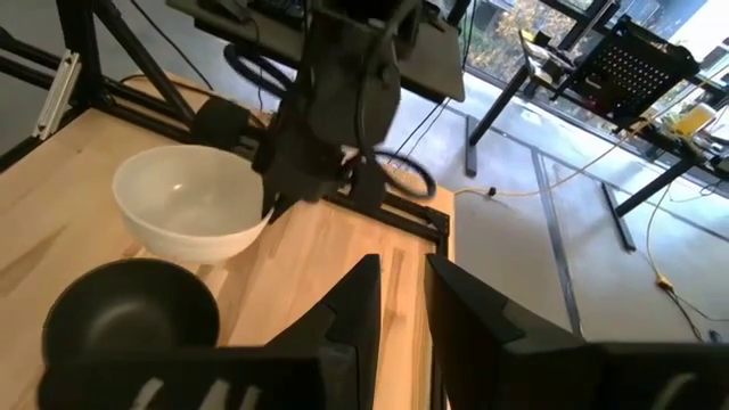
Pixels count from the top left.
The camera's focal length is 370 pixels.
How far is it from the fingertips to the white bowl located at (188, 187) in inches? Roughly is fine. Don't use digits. fifteen inches
